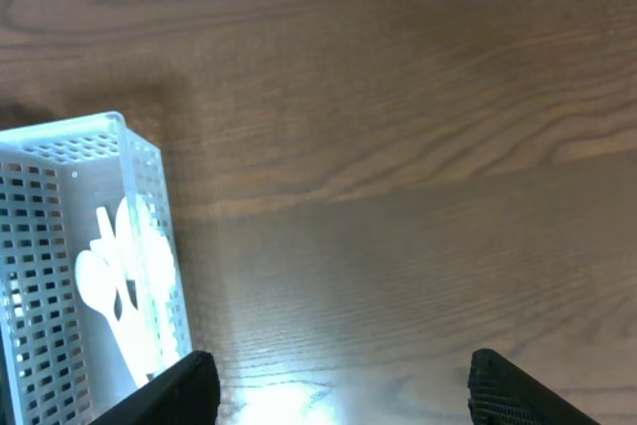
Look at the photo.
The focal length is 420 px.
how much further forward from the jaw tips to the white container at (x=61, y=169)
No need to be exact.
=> 0.32 metres forward.
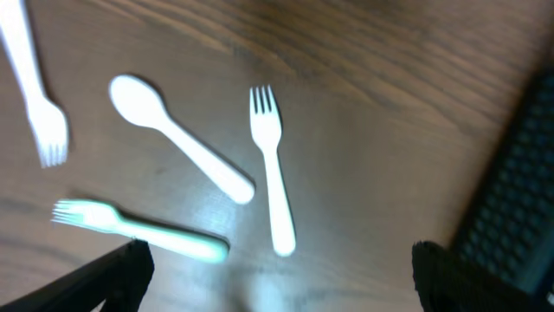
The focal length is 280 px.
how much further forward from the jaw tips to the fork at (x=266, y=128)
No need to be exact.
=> 0.17 metres forward.
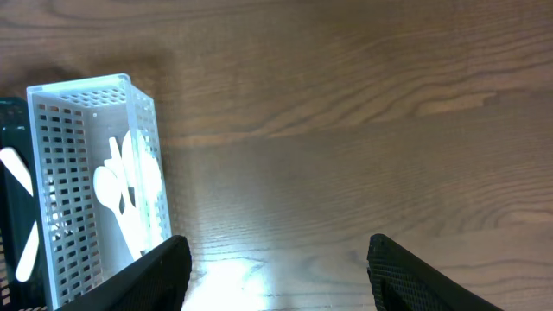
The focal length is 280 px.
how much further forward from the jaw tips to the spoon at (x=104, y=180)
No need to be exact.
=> 0.28 metres forward.
